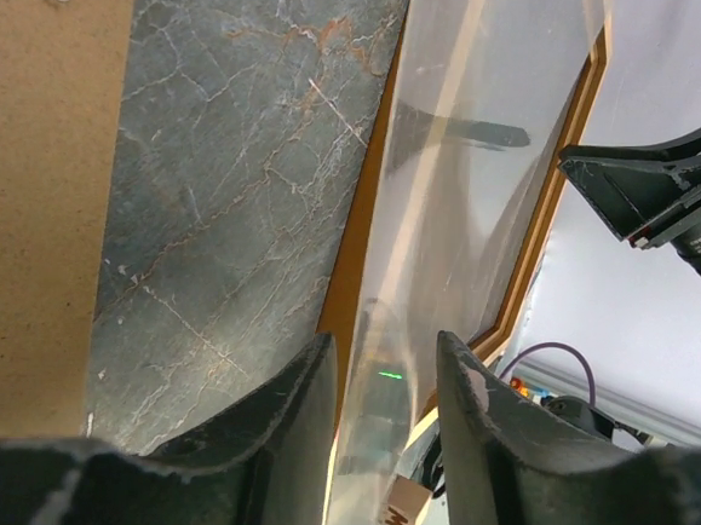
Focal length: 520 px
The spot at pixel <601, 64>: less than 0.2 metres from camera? no
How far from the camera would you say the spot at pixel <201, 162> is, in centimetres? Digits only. 12.2
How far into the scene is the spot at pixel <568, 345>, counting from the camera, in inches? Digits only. 30.1
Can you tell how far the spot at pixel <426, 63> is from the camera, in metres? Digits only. 0.202
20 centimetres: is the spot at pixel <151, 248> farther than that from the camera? no
